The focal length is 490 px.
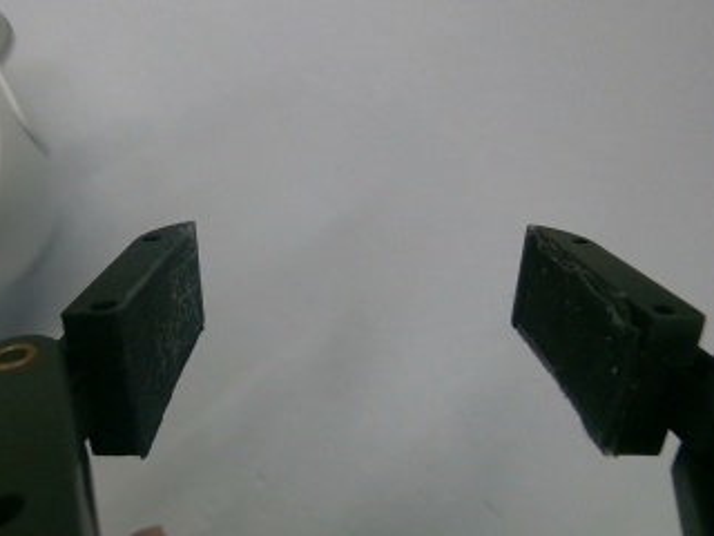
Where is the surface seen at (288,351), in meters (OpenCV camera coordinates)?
(-0.024, 0.030, 0.170)

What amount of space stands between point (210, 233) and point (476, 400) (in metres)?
0.116

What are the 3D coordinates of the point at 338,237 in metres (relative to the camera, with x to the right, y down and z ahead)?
(-0.008, -0.012, 0.191)

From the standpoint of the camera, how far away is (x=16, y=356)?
72 millimetres

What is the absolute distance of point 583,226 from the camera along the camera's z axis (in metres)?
0.214

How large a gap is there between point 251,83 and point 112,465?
162 mm

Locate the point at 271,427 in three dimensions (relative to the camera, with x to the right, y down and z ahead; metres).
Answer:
(-0.029, 0.053, 0.159)

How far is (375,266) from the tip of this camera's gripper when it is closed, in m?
0.082

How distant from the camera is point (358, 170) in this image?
0.676 ft

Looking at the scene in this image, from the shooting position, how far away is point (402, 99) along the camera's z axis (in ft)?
0.738

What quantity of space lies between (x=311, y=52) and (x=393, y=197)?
0.279 feet

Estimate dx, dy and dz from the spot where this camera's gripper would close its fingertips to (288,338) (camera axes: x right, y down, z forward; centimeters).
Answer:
(-2.3, 3.0, 6.4)

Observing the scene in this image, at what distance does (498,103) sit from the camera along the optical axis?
233 millimetres

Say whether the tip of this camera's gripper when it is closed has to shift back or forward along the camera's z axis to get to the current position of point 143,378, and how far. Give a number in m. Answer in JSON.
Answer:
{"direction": "back", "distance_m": 0.027}

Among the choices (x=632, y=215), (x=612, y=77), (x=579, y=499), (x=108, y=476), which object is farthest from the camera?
(x=612, y=77)

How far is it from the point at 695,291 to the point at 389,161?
13.9 centimetres

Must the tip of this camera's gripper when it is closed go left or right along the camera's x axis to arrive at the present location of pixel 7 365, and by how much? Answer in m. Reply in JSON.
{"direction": "left", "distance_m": 0.050}

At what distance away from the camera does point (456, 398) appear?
17.4cm

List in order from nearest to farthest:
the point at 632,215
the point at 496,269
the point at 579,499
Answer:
the point at 579,499, the point at 496,269, the point at 632,215

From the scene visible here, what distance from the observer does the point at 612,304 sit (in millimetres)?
83

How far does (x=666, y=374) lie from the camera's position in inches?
3.07

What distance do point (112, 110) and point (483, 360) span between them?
0.180m

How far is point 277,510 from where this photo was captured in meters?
0.150

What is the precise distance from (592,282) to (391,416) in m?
0.098

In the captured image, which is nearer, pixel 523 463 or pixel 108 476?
pixel 108 476

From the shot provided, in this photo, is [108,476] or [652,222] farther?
[652,222]

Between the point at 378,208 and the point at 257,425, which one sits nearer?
the point at 257,425
